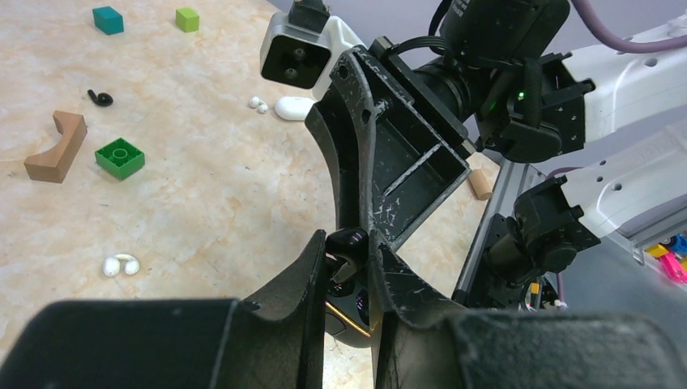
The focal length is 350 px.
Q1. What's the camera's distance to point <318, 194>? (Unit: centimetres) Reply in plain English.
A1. Relative to the camera, point <318, 194> sits at a depth of 46.1 cm.

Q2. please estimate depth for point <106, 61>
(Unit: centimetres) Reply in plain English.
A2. Point <106, 61> lies at roughly 46.0 cm from the camera.

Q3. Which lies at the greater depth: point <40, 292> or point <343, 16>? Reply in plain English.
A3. Of point <40, 292> and point <343, 16>, the more distant from the viewpoint is point <343, 16>.

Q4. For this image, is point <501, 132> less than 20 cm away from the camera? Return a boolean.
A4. False

